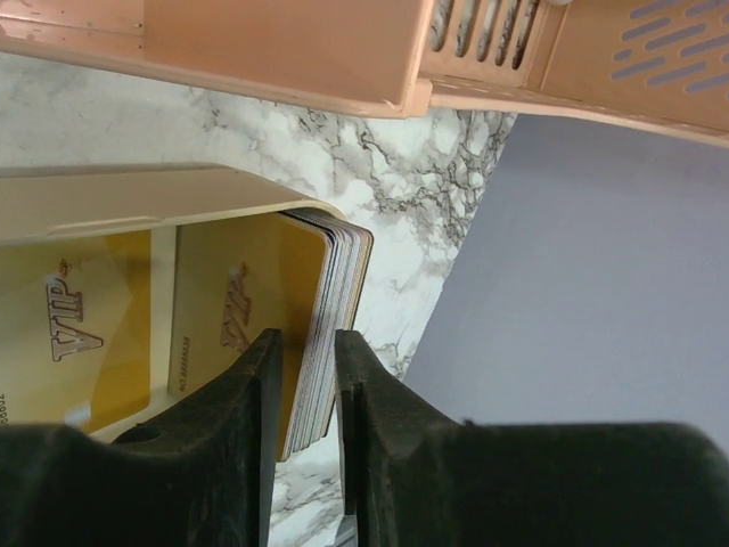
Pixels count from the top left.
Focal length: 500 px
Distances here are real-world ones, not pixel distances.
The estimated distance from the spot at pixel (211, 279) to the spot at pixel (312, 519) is 27.3 cm.
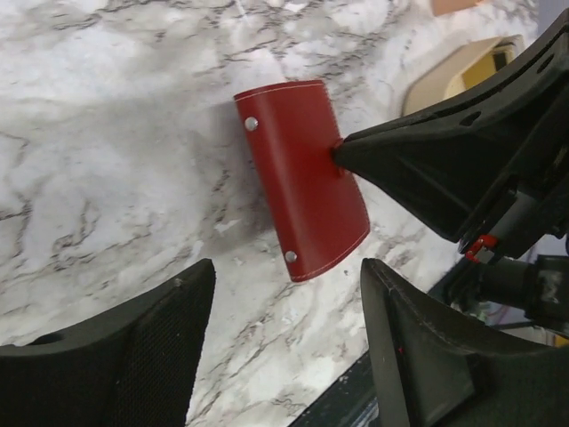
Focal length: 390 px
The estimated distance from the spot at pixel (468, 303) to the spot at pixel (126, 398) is 51.3 cm.
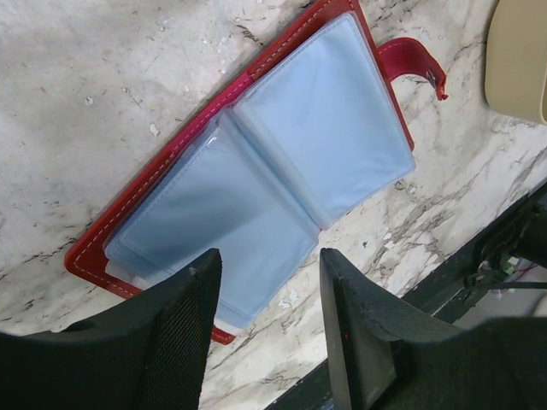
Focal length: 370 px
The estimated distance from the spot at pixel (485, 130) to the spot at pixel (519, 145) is 8.4 cm.
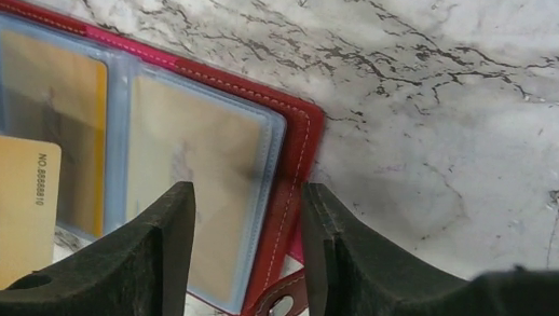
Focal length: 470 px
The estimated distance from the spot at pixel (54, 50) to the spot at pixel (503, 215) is 17.2 cm.
